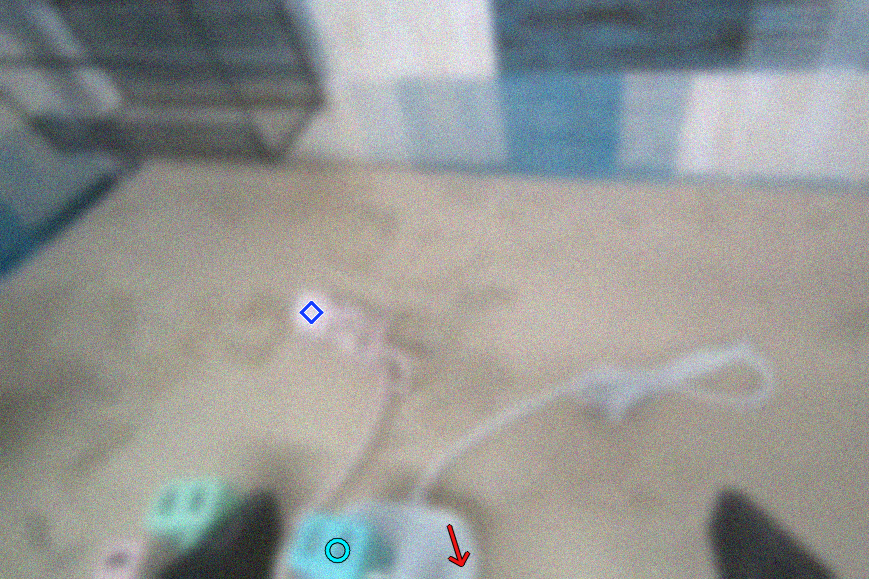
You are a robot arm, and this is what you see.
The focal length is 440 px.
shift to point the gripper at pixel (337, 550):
80mm left, then 134mm down
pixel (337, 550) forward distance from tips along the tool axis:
82mm
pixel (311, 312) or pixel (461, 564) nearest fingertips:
pixel (461, 564)
